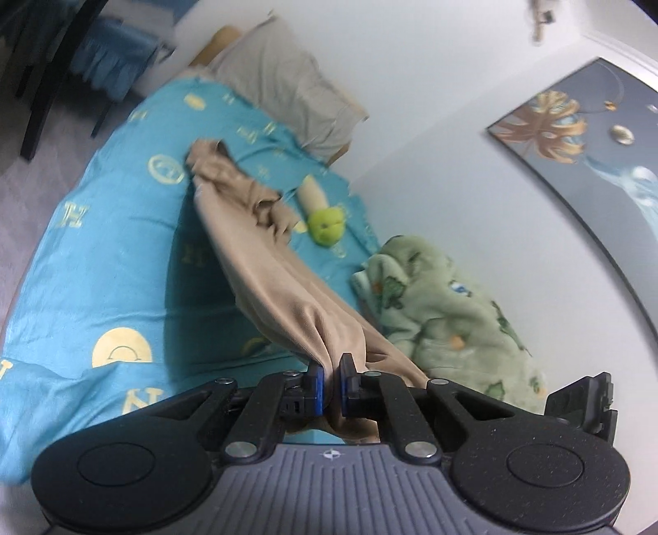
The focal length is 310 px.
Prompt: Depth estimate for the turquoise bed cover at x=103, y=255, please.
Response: approximately 35.5 centimetres

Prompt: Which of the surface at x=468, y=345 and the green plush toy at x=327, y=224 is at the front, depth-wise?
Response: the surface at x=468, y=345

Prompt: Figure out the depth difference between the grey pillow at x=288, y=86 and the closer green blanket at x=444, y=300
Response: approximately 31.9 centimetres

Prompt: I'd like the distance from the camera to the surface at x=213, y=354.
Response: approximately 42.5 centimetres

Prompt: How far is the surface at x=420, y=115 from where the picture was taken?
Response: approximately 142.0 centimetres

